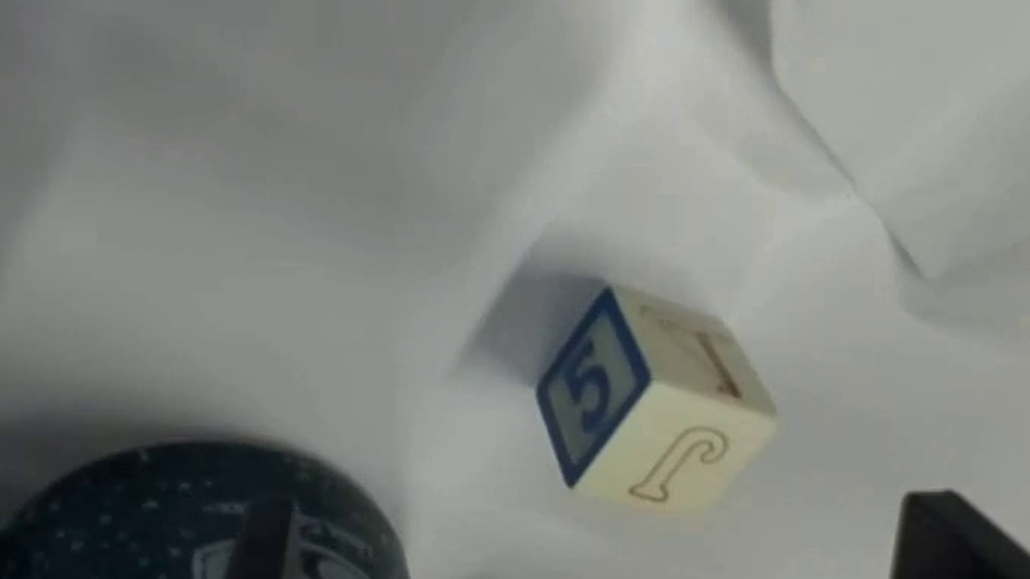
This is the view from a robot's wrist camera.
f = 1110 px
Query: From this photo, how wide is the cube near (654, 400)? Round it. Don't use digits.
Result: Four centimetres
Query: Depth reading at the cube near (654, 400)? Round it. Don't use digits.
Result: Twenty centimetres
Query: What depth does the camera see the mug at? Round it. Don't use digits.
Result: Twenty-one centimetres
